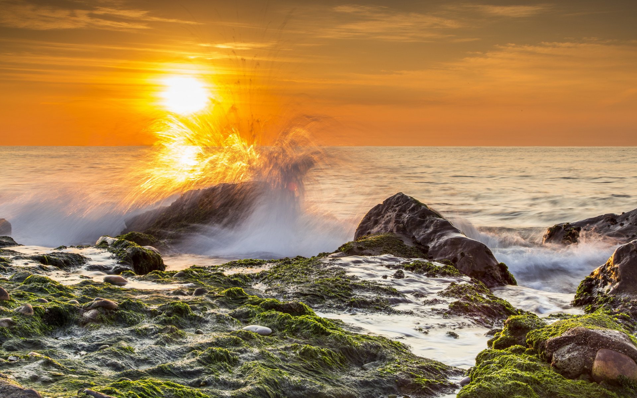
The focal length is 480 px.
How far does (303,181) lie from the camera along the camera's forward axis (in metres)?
12.9

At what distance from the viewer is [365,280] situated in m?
6.09

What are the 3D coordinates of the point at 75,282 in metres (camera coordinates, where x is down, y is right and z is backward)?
(0.88, -2.57, -5.13)

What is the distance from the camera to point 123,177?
16312mm

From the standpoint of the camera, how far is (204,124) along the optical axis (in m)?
14.5

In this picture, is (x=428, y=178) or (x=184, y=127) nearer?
(x=184, y=127)

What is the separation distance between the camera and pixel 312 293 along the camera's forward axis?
5.46m

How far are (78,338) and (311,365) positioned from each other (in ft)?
5.24

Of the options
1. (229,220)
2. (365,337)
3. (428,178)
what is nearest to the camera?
(365,337)

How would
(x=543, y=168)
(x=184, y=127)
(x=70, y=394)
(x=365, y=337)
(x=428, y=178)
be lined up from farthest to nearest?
(x=543, y=168)
(x=428, y=178)
(x=184, y=127)
(x=365, y=337)
(x=70, y=394)

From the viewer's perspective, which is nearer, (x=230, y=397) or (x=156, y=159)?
(x=230, y=397)

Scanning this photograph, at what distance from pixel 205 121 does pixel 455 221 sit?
775cm

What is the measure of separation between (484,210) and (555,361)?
687 inches

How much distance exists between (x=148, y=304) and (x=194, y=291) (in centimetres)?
65

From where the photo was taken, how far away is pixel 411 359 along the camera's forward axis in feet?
11.9

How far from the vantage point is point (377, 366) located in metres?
3.46

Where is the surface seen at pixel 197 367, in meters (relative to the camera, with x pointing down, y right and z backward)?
(1.04, -0.74, -2.99)

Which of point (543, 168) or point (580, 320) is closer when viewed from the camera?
point (580, 320)

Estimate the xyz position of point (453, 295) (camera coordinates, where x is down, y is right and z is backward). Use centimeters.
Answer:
(111, 155, -559)

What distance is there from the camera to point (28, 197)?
14797mm

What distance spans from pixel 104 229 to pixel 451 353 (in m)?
10.8

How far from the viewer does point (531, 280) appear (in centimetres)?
934

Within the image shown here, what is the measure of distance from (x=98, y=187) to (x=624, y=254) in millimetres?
14057
